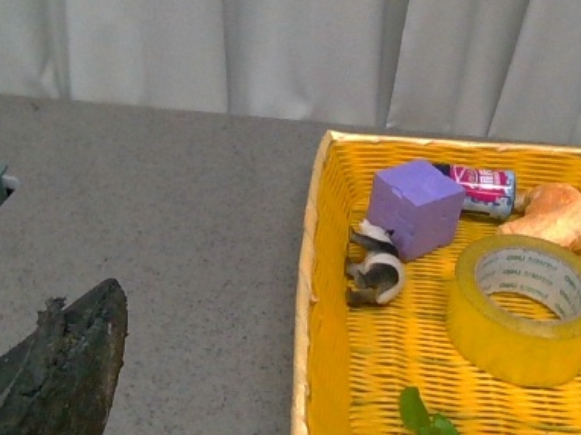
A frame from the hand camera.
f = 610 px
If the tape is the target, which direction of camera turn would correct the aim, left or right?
right
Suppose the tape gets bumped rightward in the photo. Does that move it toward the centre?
no
